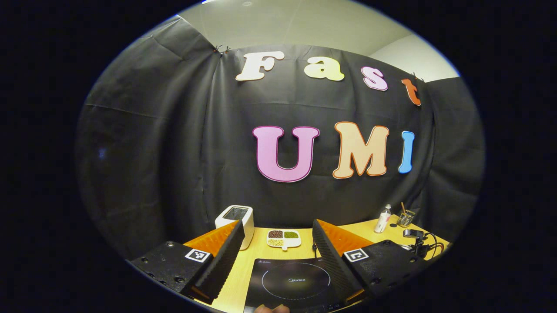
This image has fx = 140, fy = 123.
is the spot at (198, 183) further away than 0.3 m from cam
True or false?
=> True
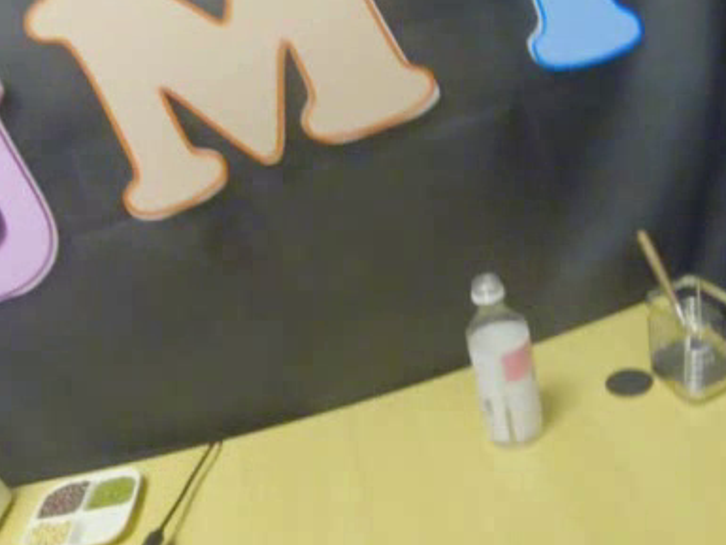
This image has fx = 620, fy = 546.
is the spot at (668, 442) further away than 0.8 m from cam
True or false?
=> False
